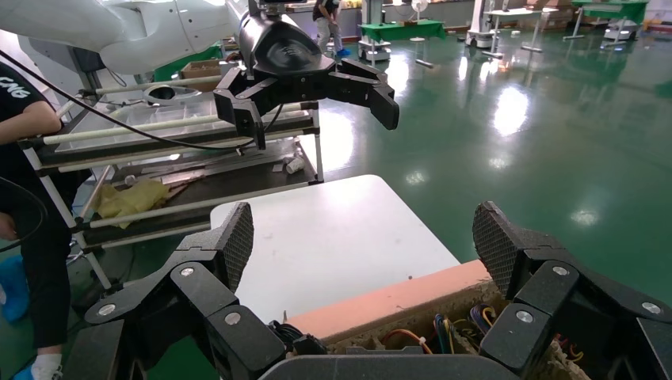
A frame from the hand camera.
The estimated depth of point column 345, row 315 from the camera is 43cm.
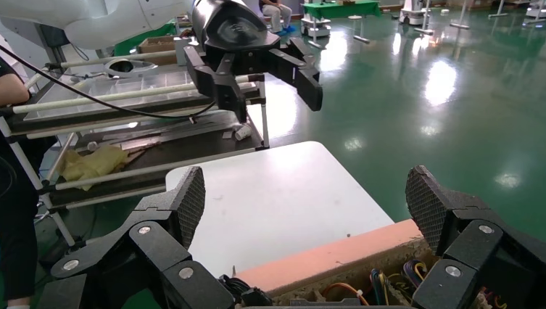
The estimated depth of point column 395, row 233 from the camera is 47cm.
